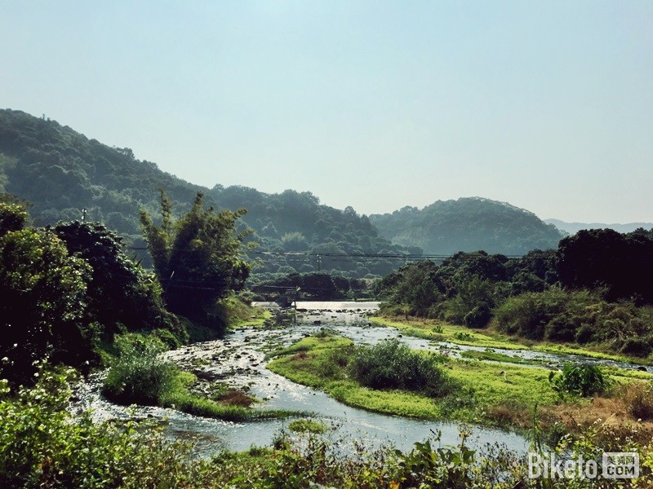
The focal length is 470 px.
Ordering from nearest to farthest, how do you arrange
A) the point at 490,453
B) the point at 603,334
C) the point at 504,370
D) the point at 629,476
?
the point at 629,476, the point at 490,453, the point at 504,370, the point at 603,334

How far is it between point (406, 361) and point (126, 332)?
23.0m

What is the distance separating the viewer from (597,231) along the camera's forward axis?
55.5 metres

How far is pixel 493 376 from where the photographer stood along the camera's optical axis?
3184 cm

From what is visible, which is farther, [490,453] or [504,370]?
[504,370]

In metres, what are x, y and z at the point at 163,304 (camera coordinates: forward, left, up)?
(52.00, 18.01, -6.63)

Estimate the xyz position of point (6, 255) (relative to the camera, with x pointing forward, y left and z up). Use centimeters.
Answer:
(2286, 1553, -54)

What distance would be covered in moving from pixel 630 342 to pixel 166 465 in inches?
1714

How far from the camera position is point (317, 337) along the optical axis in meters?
51.1

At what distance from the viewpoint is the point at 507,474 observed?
1409cm

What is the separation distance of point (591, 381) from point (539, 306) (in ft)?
102

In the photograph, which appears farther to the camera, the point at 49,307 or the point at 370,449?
the point at 49,307

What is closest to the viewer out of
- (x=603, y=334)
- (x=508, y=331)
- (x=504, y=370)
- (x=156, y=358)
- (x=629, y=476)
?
(x=629, y=476)

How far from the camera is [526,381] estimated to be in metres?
29.5

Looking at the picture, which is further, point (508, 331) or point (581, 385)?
point (508, 331)

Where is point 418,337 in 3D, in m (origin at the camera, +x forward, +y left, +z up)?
(56.53, -11.04, -11.14)

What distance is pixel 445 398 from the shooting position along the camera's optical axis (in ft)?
84.3

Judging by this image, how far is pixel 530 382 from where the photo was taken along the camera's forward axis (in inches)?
1154

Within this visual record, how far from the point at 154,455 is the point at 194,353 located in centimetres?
3245

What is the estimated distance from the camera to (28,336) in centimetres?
2283

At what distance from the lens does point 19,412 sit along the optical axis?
986 cm

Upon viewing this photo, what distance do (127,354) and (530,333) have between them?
43675 millimetres

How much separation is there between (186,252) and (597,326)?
45726 millimetres
